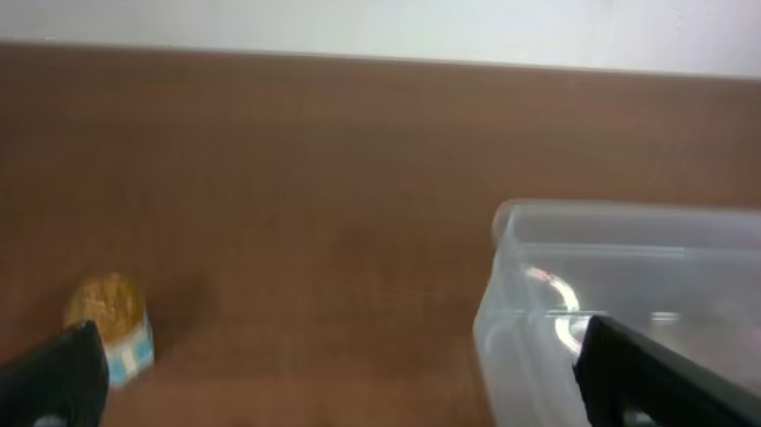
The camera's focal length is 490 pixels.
Question: For the next grasp on the gold lid at pixel <106, 304>, shift left or shift right?
Answer: Left

Question: 7 centimetres forward along the gripper axis — would that still leave it short of the gold lid at pixel <106, 304>?
Answer: Yes

